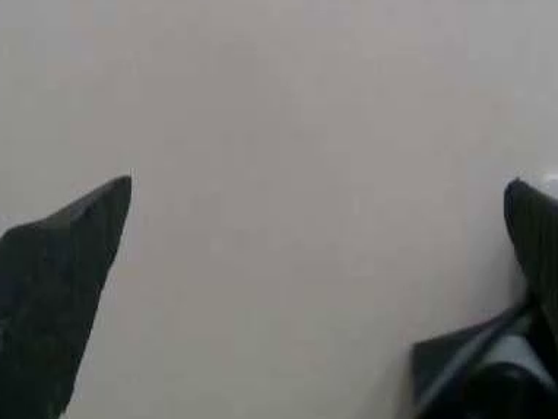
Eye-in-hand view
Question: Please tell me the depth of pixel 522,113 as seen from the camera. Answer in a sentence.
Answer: From the viewpoint of this photo, pixel 522,113 is 47.8 centimetres away.

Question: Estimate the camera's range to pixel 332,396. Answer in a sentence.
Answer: Relative to the camera, pixel 332,396 sits at a depth of 48.2 centimetres.

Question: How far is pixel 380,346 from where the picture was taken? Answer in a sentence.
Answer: Pixel 380,346 lies at roughly 48.2 centimetres from the camera.

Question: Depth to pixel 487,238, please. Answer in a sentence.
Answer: Seen from the camera, pixel 487,238 lies at a depth of 48.2 centimetres.

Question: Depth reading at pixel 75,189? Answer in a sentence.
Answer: Along the camera's viewing axis, pixel 75,189 is 46.0 centimetres out.

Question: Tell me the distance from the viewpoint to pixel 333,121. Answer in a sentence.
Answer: The camera is separated from pixel 333,121 by 46.9 centimetres.

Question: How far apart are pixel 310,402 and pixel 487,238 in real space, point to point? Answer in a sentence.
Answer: In the real scene, pixel 310,402 and pixel 487,238 are separated by 21.8 centimetres, point to point.

